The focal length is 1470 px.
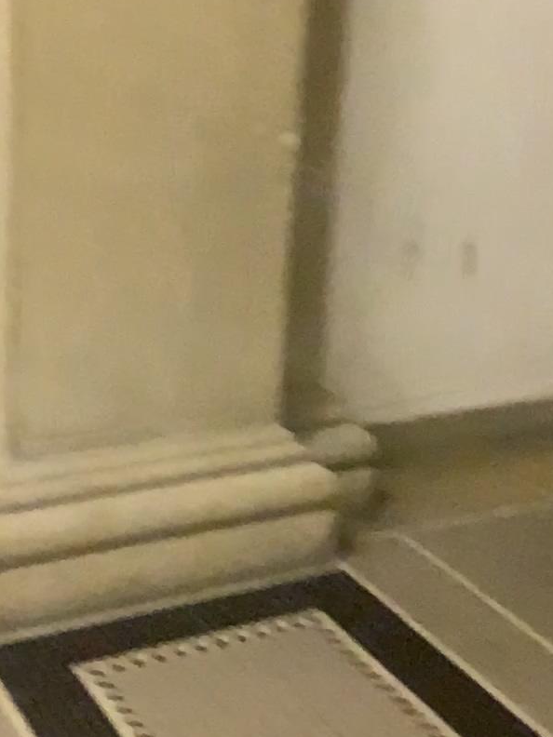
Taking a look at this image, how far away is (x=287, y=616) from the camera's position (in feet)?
8.86

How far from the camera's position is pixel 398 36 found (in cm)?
297

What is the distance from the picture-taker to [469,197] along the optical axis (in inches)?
125

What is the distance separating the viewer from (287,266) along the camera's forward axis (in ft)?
8.80

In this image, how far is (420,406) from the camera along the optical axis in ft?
10.8

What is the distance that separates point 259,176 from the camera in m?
2.58

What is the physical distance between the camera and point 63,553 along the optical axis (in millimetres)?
2571

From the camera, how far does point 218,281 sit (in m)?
2.61
